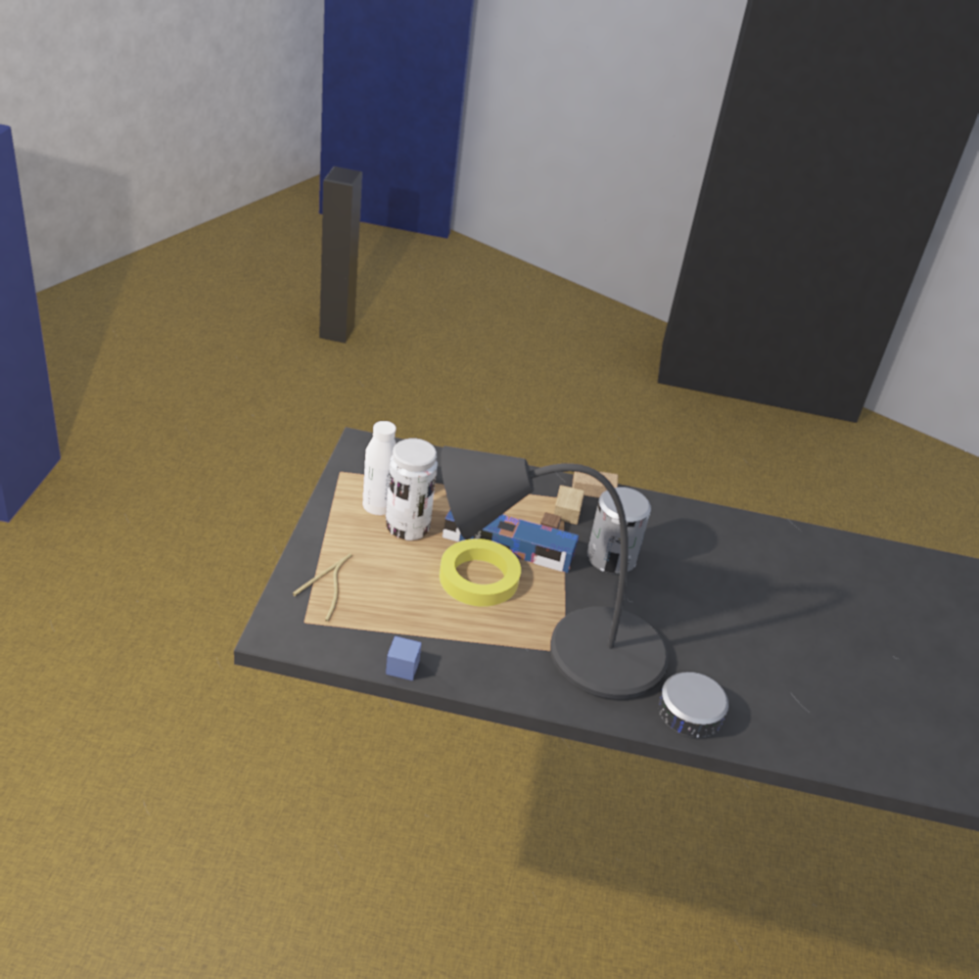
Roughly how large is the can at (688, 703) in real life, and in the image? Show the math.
Physical size ~ 8.4 cm
Opposite edges: (661, 694), (725, 715)
Size in pixels = sqrt((725 - 661)**2 + (715 - 694)**2) = 67 px
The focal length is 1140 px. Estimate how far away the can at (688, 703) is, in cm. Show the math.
Distance = focal length * physical size / size in pixels = 1140 * 8.4 / 67 = 142.9 cm
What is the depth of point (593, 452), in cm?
338.0
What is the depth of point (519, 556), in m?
1.669
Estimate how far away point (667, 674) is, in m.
1.530
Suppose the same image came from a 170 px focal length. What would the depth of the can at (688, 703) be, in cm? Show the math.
Distance = focal length * physical size / size in pixels = 170 * 8.4 / 67 = 21.3 cm
